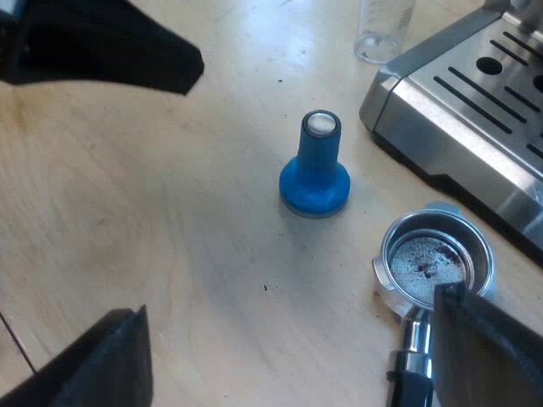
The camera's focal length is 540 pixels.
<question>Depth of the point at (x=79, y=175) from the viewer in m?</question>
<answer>Around 0.399 m.</answer>
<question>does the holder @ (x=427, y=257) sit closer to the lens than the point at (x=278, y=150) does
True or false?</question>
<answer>True.</answer>
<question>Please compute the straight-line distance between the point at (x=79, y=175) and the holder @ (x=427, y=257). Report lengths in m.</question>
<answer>approx 0.252 m</answer>
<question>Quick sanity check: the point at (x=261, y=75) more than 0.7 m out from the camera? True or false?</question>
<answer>False.</answer>
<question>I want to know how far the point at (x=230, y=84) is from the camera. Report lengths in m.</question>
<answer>Its depth is about 0.454 m.</answer>
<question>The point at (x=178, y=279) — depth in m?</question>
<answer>0.351 m.</answer>
